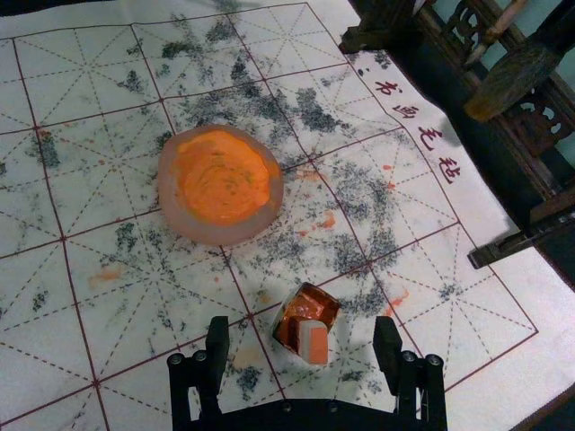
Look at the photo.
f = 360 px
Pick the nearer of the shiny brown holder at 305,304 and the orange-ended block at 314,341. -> The orange-ended block
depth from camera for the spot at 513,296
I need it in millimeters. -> 277 mm
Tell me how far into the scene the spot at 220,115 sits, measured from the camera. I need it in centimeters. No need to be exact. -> 31 cm
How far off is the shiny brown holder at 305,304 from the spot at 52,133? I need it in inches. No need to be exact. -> 9 in
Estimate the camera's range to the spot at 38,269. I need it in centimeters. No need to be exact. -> 23 cm
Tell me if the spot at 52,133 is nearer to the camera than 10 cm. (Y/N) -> N
